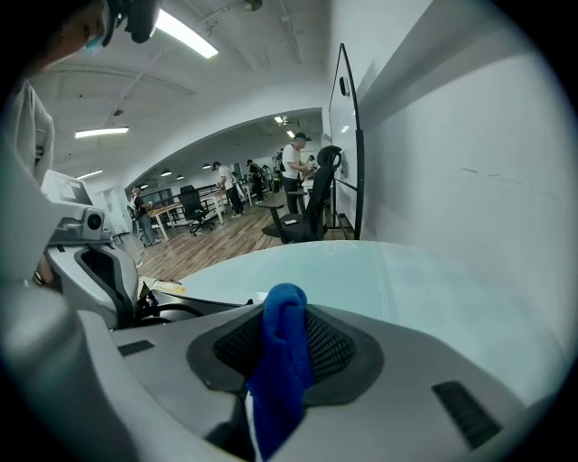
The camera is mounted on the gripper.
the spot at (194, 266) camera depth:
5.6 feet.
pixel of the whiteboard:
(348, 135)
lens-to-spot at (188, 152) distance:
12.0 feet.
